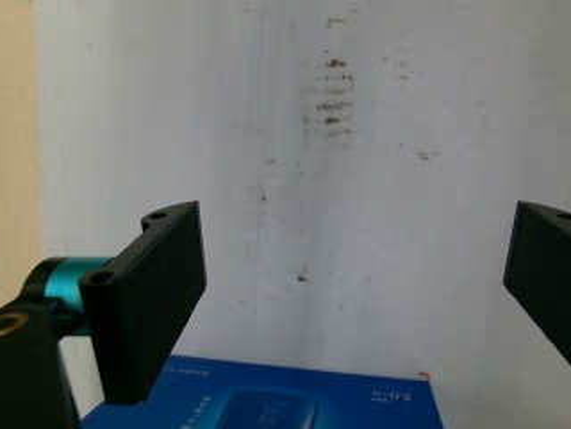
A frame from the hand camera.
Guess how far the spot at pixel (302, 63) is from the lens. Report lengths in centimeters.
about 31.7 cm
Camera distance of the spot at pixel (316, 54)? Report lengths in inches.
about 12.4 in
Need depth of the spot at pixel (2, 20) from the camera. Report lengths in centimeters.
about 38.1 cm
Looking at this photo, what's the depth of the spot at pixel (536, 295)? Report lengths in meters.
about 0.093 m
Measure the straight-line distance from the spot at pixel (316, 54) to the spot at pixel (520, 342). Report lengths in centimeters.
about 29.2 cm
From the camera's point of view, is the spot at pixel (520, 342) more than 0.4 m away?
no
